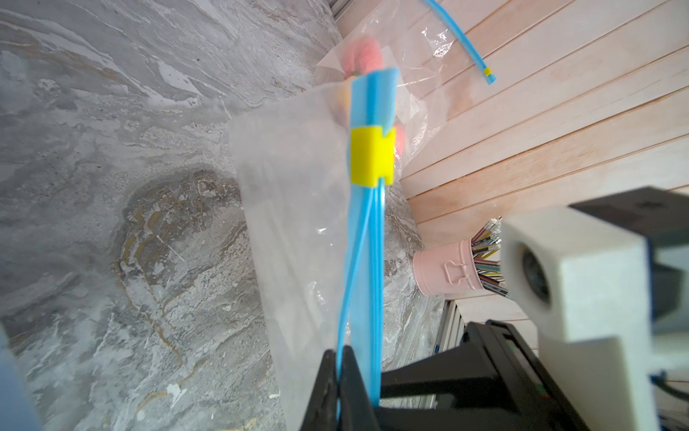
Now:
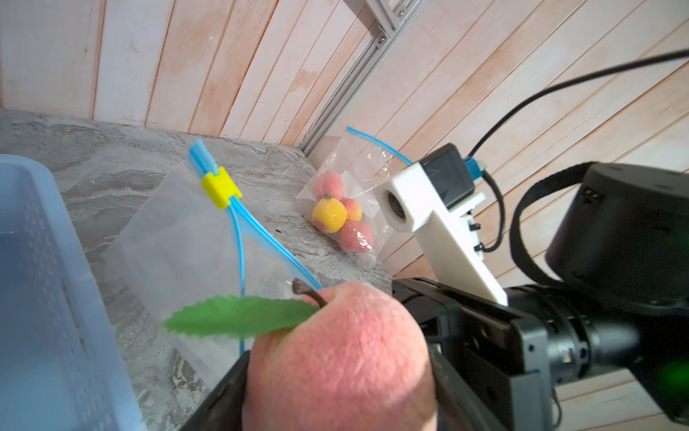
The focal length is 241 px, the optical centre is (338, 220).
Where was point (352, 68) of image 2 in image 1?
out of view
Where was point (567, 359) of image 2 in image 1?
out of view
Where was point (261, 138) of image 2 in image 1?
out of view
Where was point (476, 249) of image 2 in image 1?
moved
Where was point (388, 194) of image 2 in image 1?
moved
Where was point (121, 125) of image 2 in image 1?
out of view
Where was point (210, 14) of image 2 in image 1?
out of view
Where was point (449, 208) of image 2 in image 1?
moved
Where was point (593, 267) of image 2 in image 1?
moved
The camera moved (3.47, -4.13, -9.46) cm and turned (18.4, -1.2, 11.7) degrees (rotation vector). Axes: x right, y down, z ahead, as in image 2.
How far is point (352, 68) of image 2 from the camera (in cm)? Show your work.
Match in image 1: out of view, so can't triangulate
Depth by eye ≈ 60.5 cm
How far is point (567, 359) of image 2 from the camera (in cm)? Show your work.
Match in image 1: out of view, so can't triangulate
Depth by eye ≈ 12.7 cm
